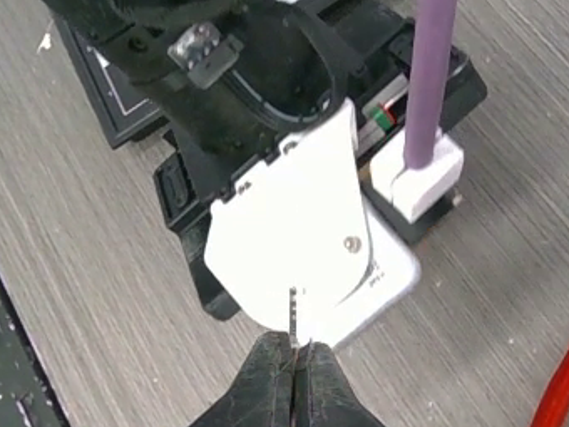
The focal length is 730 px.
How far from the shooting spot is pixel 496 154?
1.212ft

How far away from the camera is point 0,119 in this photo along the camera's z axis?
481 millimetres

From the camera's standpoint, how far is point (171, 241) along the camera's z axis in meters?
0.42

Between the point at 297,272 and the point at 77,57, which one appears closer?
the point at 297,272

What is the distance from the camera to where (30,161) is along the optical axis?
464 mm

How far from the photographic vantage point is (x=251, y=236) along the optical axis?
0.23 meters

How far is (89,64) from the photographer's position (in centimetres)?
44.4

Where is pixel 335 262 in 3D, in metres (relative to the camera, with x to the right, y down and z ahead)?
(0.014, 0.014, 0.200)

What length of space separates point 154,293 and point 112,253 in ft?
0.12

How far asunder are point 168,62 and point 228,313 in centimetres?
8.9

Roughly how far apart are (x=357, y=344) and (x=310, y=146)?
0.16m

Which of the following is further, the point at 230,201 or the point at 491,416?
the point at 491,416

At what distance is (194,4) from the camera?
205mm

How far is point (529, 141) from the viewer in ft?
1.20

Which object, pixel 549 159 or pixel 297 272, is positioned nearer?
pixel 297 272

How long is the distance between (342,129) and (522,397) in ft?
0.60

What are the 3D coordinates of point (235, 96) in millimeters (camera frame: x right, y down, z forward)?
(-16, -38, 243)

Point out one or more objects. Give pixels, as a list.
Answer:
- thin key (292,315)
